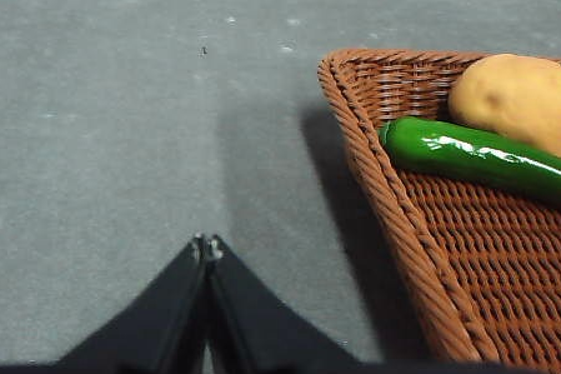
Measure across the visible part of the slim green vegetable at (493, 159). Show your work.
Physical size ≈ 2.9 cm
Edge pixels: (486, 184), (500, 136)
Apparent size = sqrt((500 - 486)^2 + (184 - 136)^2) = 50 px
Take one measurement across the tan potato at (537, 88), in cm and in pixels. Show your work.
Physical size ≈ 5.3 cm
Edge pixels: (519, 140), (548, 60)
Apparent size = sqrt((548 - 519)^2 + (140 - 60)^2) = 85 px
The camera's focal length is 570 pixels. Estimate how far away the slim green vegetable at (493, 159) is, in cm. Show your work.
Distance from the camera = focal length * physical size / apparent size = 570 * 2.9 / 50 = 33.1 cm
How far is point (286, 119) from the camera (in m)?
0.414
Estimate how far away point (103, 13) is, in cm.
56.5
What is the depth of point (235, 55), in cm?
50.0
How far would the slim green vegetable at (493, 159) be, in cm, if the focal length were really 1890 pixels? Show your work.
Distance from the camera = focal length * physical size / apparent size = 1890 * 2.9 / 50 = 109.6 cm
